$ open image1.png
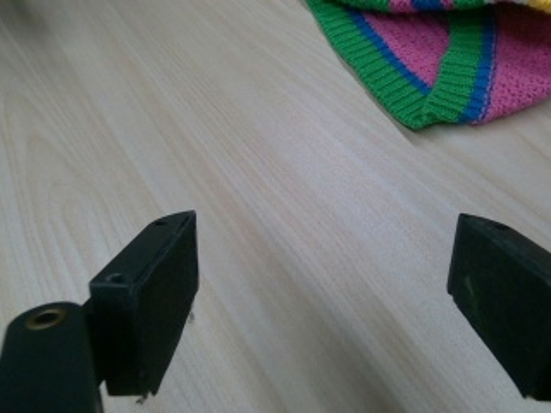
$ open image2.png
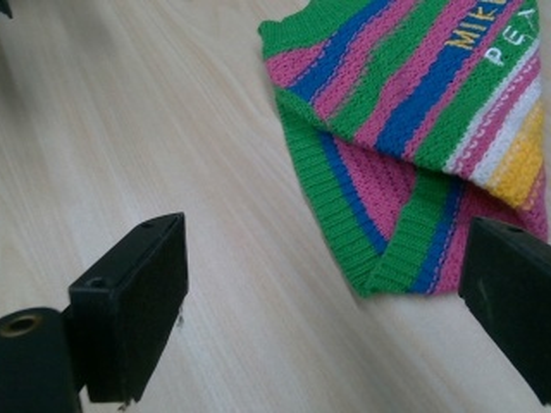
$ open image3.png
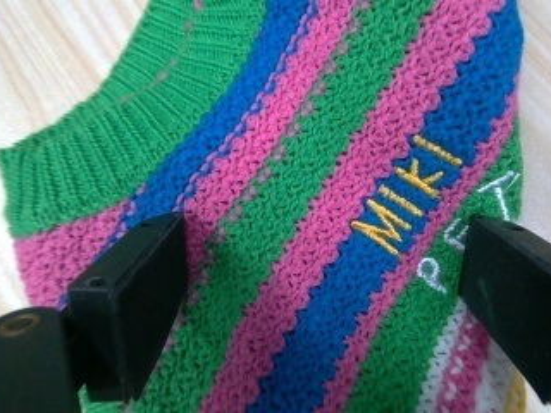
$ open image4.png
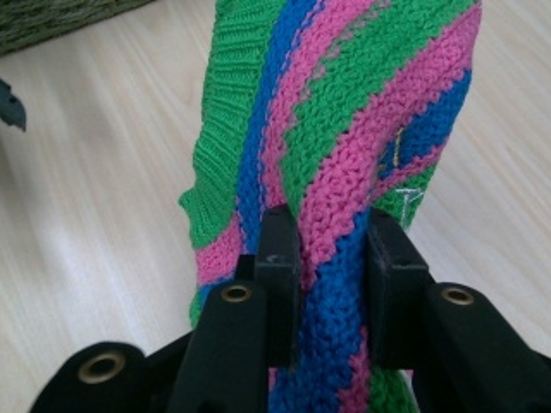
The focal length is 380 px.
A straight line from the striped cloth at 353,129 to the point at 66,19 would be 0.305 meters long.
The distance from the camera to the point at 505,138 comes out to 0.269 meters.
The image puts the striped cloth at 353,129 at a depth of 0.085 meters.
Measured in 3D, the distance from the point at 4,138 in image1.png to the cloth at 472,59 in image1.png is 0.243 meters.
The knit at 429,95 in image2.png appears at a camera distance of 0.171 meters.
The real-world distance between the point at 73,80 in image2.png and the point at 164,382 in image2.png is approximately 0.201 meters.
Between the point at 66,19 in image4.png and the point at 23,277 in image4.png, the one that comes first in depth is the point at 23,277 in image4.png.
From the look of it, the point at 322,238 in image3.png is 0.087 meters from the camera.
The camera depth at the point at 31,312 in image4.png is 0.233 meters.
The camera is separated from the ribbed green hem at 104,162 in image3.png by 0.094 meters.
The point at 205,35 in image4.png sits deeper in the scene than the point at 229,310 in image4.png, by 0.239 meters.
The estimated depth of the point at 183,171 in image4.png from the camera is 0.263 meters.
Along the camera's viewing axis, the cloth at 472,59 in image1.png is 0.171 meters out.
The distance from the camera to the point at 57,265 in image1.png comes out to 0.165 meters.
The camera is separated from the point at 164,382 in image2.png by 0.169 meters.
